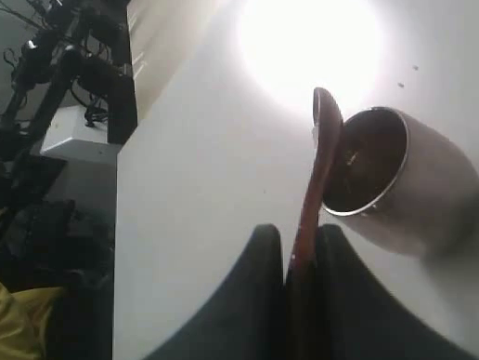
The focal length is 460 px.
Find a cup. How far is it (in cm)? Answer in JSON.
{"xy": [397, 178], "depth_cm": 21.9}
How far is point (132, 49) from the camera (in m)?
1.53
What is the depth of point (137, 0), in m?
2.02
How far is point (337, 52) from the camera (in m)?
0.47
